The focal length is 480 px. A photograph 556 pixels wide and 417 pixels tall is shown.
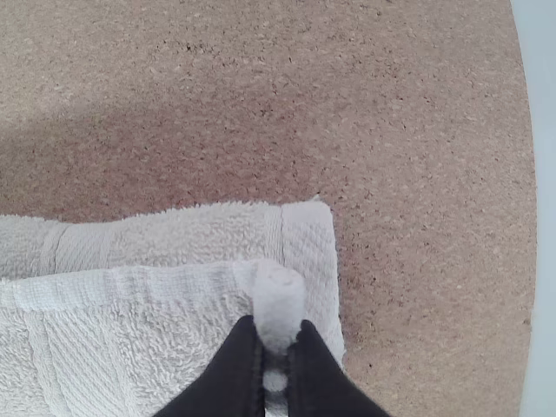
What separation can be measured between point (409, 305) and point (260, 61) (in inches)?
3.87

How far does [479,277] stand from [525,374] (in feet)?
0.164

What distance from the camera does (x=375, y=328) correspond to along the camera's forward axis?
0.515 ft

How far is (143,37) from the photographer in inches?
6.11

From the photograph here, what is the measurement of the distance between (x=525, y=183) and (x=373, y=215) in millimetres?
63

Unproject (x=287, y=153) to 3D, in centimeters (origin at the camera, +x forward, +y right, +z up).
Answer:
(15.7, 0.1, 2.2)

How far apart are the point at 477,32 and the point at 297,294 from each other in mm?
134

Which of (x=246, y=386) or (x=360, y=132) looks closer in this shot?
(x=246, y=386)

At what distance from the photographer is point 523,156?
0.528 ft

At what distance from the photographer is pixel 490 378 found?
0.159 meters

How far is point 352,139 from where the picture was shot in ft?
0.517

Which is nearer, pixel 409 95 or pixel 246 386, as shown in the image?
pixel 246 386

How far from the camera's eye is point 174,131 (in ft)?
0.510

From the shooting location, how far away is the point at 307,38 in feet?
0.516

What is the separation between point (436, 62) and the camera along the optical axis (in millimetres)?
159

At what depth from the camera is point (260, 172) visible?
6.15 inches

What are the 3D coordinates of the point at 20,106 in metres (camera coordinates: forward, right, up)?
(0.153, -0.102, 0.044)

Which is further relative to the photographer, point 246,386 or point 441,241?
point 441,241

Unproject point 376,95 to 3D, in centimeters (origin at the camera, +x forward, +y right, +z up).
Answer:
(15.8, 3.2, 4.2)

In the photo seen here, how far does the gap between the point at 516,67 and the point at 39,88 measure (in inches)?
7.37
